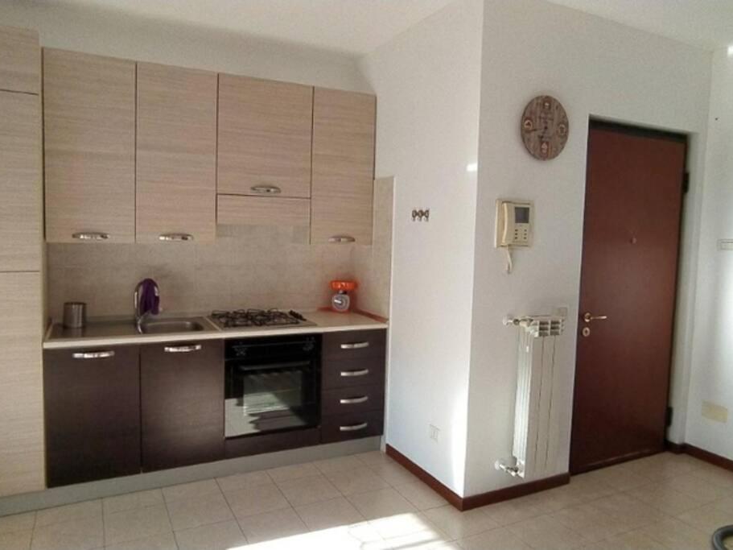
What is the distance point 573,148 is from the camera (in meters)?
2.94

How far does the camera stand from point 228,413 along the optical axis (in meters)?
3.03

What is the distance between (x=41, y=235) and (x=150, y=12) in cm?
142

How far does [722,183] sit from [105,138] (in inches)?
147

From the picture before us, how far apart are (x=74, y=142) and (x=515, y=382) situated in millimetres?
2673

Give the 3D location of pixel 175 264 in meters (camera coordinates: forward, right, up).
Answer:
(3.37, -1.25, 0.07)

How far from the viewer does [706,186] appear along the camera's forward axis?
3483mm

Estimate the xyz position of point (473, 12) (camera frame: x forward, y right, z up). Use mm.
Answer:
(2627, 534, 1311)

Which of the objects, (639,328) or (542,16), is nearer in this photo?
(542,16)

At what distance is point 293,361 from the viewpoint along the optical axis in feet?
10.4

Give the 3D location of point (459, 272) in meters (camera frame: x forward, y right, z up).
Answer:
(2.77, 0.49, 0.01)

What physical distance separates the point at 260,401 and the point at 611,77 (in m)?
2.78

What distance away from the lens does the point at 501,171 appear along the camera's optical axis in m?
2.71

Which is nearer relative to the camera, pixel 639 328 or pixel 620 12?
pixel 620 12

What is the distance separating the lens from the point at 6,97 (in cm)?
240

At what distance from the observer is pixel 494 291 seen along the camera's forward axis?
8.99ft

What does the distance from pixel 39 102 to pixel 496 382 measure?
2.69m

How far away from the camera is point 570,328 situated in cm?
302

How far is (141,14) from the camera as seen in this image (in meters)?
2.98

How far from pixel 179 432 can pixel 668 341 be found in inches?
125
